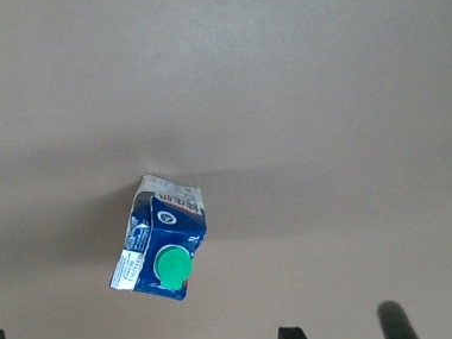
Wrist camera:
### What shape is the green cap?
Round, like a disc

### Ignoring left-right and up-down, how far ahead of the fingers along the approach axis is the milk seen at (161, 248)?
0.235 metres

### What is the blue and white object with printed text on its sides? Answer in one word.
Carton

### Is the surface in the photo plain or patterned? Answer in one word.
Plain

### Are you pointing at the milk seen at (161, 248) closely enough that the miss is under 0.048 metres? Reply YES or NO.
YES

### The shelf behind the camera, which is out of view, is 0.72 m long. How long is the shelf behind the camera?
The shelf behind the camera is 0.72 m long.

